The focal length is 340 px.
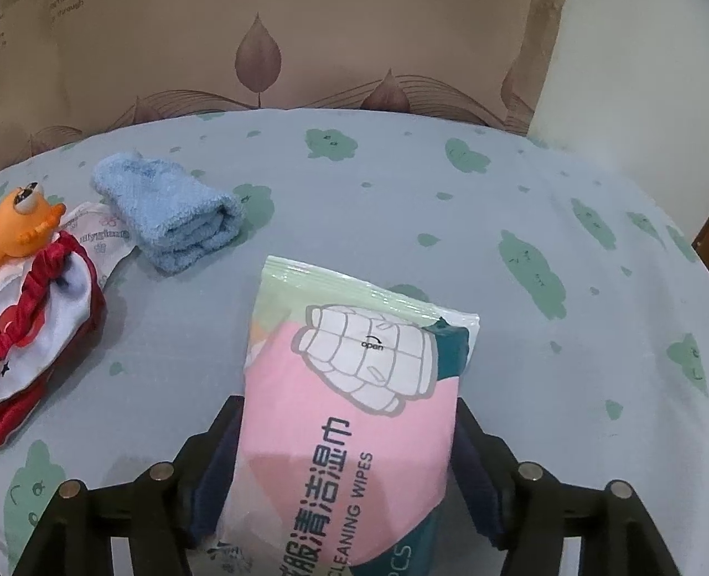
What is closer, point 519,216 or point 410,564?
point 410,564

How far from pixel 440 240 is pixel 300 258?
8.3cm

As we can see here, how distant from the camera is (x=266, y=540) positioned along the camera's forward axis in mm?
66

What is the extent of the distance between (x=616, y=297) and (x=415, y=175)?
17.4 centimetres

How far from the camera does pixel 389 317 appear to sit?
4.68 inches

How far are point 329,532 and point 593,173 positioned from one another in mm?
448

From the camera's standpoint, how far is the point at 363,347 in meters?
0.106

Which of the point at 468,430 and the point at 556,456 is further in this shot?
the point at 556,456

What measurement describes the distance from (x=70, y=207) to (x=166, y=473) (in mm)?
275

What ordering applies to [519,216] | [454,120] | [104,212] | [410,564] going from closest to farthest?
[410,564]
[104,212]
[519,216]
[454,120]

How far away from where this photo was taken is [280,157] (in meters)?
0.258

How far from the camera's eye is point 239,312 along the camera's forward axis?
150 mm

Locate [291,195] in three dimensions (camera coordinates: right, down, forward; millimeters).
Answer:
(-42, -62, 219)

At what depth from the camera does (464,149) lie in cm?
29.9

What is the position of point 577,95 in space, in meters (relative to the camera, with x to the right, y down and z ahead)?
(0.278, -0.247, 0.308)

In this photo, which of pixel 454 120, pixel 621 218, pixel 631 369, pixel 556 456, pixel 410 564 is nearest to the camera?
pixel 410 564

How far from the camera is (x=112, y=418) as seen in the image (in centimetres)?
10.7

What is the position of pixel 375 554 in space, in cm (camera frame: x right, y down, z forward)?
(0.6, 6.6, 6.6)

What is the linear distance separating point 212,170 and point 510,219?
0.749 ft

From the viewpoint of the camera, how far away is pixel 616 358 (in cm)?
14.7

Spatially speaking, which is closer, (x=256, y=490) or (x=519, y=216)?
(x=256, y=490)

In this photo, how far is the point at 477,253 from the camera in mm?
193

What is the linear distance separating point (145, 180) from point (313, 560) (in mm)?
197
